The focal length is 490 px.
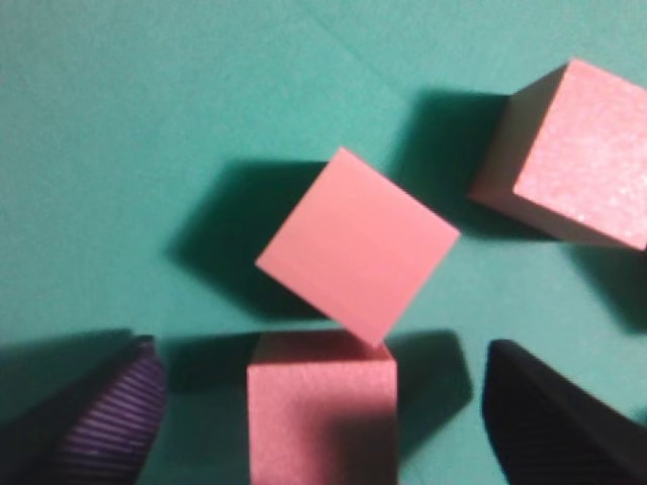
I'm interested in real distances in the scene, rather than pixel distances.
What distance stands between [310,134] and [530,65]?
6.1cm

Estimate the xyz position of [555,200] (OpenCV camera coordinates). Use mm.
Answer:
(47, -5, 102)

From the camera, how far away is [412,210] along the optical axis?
101 millimetres

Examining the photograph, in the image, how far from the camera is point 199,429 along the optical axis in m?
0.13

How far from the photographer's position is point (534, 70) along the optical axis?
13.2 centimetres

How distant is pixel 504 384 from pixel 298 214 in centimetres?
5.7

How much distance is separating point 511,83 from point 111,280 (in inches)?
4.56

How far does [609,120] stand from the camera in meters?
0.10

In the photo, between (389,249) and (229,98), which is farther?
(229,98)

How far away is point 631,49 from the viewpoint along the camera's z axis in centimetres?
13.3

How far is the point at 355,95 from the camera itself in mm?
130

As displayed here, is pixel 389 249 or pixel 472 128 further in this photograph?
pixel 472 128

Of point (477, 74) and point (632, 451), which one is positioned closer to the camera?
point (632, 451)

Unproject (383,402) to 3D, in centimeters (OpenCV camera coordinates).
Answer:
(1.2, 3.7, 10.2)

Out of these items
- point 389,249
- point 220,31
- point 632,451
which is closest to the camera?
point 632,451

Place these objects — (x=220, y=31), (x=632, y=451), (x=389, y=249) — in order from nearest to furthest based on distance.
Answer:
(x=632, y=451) → (x=389, y=249) → (x=220, y=31)

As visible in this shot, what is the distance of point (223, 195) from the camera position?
0.13 metres

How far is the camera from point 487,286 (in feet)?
0.43

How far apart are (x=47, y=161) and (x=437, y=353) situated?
0.368ft

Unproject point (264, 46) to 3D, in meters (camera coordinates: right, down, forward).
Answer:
(-0.016, -0.046, 0.129)

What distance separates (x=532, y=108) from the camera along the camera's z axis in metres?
0.11

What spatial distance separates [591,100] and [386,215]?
48 millimetres

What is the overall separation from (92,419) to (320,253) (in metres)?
0.05
